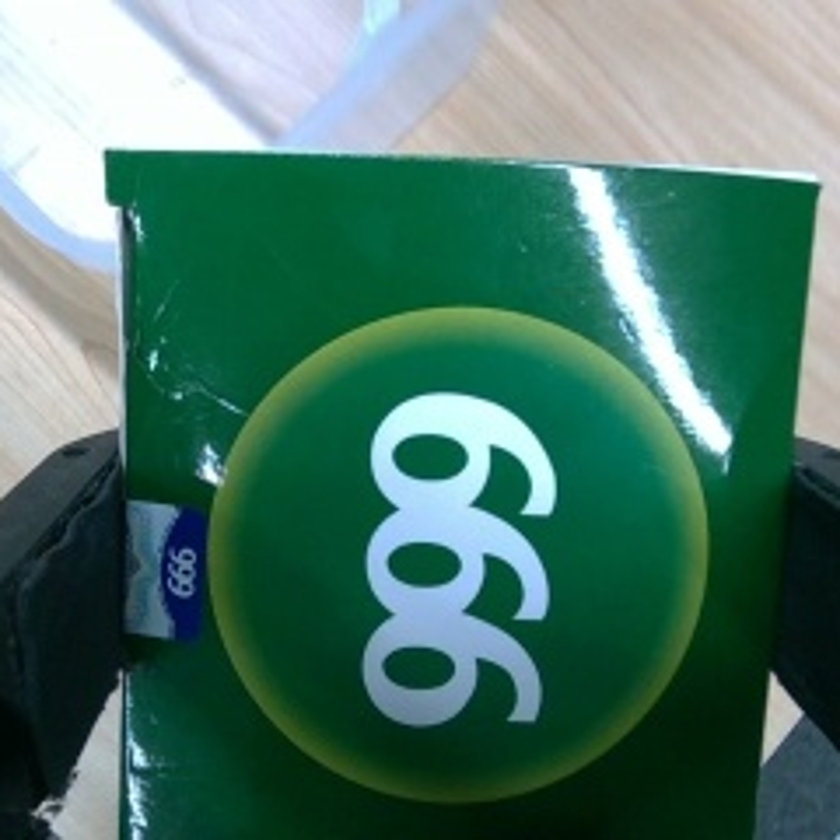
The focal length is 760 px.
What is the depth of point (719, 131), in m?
0.304
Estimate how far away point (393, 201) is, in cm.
7.9
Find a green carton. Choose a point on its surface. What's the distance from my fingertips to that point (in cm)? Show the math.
Where the fingertips would meet: at (430, 463), depth ≈ 11.2 cm
Green carton: at (460, 351), depth ≈ 8.0 cm
Ahead = object depth - fingertip depth = 8.0 - 11.2 = -3.2 cm
Right of the fingertips ≈ 0.1 cm
Down from the fingertips ≈ -1.4 cm
Straight-line distance = √(ahead² + right² + down²) = √((-3.2)² + 0.1² + (-1.4)²) = 3.5 cm
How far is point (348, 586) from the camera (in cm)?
8.3
